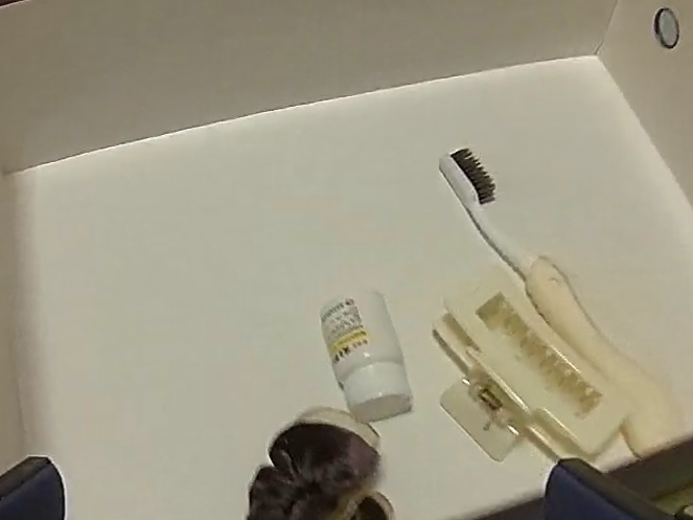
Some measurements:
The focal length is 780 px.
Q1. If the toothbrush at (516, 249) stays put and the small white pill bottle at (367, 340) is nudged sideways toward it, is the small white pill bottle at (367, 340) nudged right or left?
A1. right

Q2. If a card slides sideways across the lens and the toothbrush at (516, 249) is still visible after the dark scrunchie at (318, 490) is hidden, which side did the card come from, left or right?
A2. left

